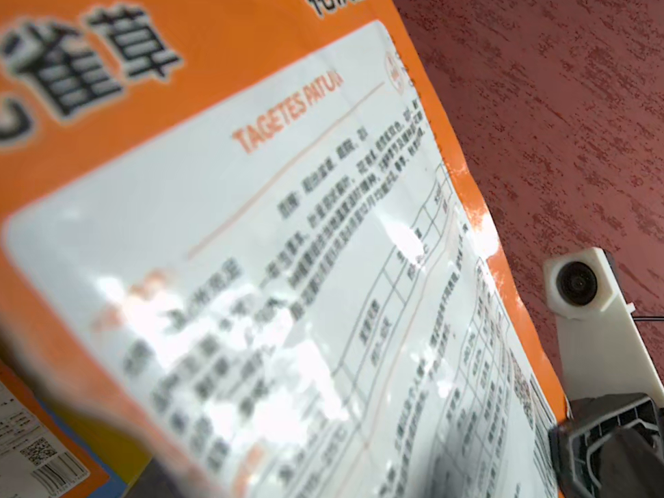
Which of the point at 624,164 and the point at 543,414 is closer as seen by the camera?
the point at 543,414

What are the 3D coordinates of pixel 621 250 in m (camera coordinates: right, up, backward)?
(0.386, -0.005, -0.555)

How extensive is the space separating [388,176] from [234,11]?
4.3cm

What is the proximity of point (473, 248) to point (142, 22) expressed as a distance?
10.6 cm

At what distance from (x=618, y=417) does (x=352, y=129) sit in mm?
161

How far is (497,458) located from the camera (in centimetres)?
12.4

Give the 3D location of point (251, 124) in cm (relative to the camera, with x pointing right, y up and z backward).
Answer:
(-1.1, 1.7, -6.9)

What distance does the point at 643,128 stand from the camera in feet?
1.747

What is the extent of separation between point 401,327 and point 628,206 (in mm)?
594

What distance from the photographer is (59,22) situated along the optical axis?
0.054m

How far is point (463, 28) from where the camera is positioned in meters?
0.620

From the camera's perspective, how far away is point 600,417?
0.168 meters

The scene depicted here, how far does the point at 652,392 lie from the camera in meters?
0.207

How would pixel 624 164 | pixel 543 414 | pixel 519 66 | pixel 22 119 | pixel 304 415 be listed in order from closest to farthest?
pixel 22 119 < pixel 304 415 < pixel 543 414 < pixel 624 164 < pixel 519 66

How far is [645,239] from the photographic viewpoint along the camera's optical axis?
0.542 meters

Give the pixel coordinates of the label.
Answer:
(220, 211)

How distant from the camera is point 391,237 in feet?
0.319

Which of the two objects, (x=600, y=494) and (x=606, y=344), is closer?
(x=600, y=494)
